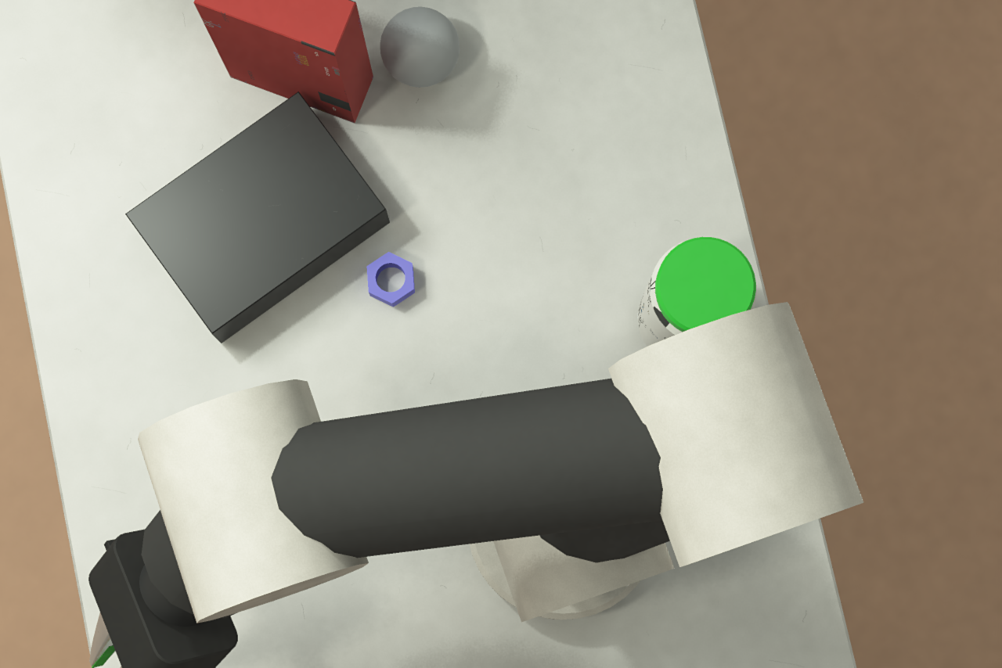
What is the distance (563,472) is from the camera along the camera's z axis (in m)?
1.001

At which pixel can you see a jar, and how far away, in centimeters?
(695, 288), 124.8 centimeters

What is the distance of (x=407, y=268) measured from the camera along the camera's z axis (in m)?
1.376

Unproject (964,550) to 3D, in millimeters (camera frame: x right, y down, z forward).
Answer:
(506, 236, 2131)

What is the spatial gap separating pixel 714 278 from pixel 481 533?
0.296 metres

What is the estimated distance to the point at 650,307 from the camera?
50.22 inches

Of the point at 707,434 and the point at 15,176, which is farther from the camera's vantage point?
the point at 15,176

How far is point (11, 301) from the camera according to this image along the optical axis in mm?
2171

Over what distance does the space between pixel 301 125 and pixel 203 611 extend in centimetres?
42.1

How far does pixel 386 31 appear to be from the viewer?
1.374 m

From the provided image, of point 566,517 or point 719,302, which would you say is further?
point 719,302

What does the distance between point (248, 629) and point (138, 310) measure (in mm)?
238

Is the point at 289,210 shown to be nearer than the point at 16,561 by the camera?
Yes

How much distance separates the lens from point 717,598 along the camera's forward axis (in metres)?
1.359

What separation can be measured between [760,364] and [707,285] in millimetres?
282

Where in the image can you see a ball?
(419,47)

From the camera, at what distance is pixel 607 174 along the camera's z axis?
1404 millimetres

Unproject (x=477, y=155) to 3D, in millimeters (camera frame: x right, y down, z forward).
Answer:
(-17, -129, 1406)

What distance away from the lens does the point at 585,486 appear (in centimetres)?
100.0
